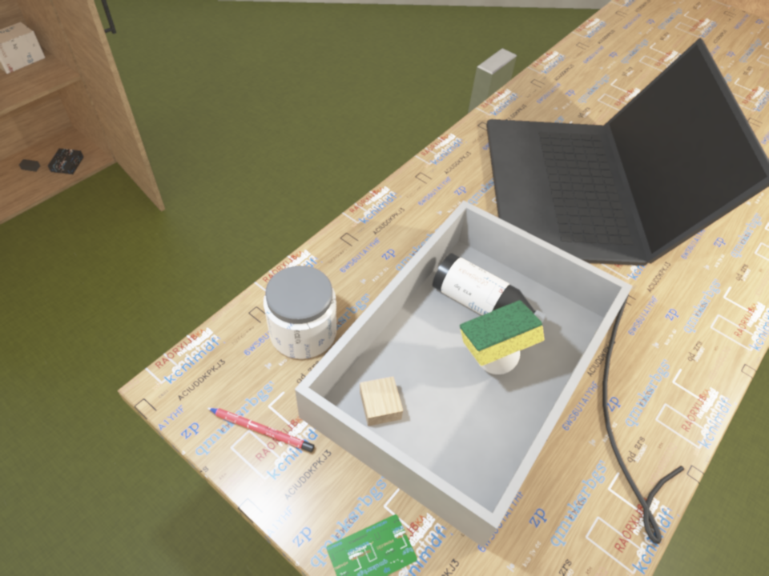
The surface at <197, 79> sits 2251 millimetres from the camera.
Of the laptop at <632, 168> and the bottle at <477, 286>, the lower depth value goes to the bottle.
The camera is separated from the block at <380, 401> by 723 millimetres.
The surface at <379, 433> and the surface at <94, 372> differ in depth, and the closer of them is the surface at <379, 433>.
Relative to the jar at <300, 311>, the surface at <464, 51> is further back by 1745 millimetres.
